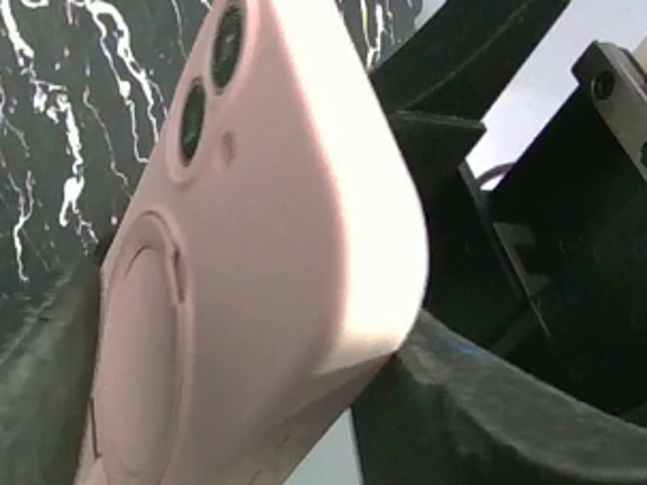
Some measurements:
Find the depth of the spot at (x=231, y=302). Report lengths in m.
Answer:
0.124 m.
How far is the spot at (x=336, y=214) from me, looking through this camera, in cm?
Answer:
10.3 cm.
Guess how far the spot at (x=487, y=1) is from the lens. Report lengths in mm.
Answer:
180 mm.
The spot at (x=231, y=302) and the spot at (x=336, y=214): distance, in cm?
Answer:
2.9 cm.
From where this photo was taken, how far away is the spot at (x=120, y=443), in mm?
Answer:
159 mm.
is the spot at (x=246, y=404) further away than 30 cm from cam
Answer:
No.
